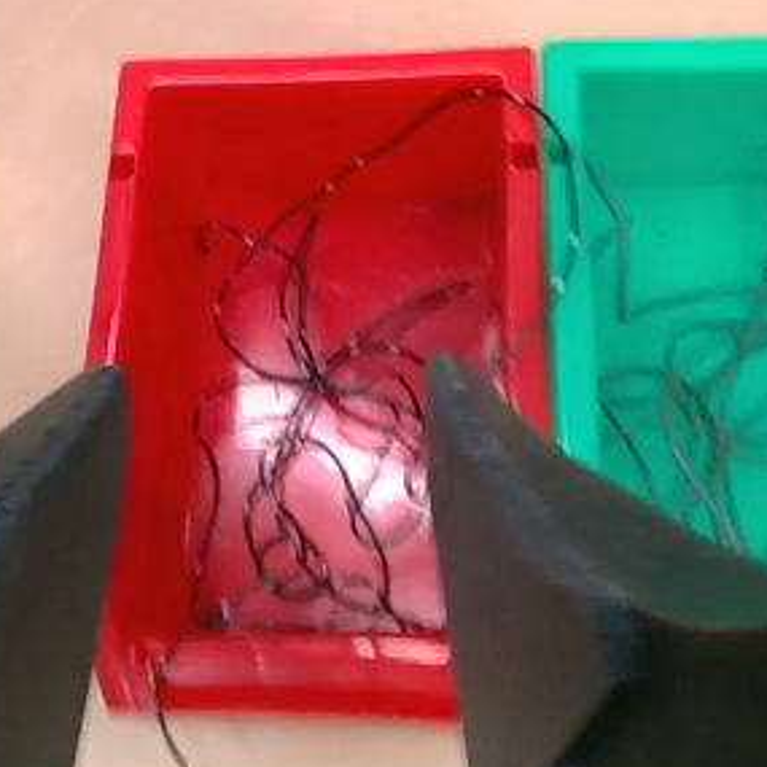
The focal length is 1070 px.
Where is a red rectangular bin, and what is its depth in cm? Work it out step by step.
Position in the image: (308, 82)
Edge pixels: (307, 59), (325, 713)
Apparent size = sqrt((325 - 307)^2 + (713 - 59)^2) = 654 px
Actual size: about 17.4 cm
Distance from the camera = focal length * actual size / apparent size = 1070 * 17.4 / 654 = 28.5 cm
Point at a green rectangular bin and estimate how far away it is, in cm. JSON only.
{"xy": [765, 63], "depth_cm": 28.2}
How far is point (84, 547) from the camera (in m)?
0.116
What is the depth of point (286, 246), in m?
0.360
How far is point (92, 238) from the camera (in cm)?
37.6
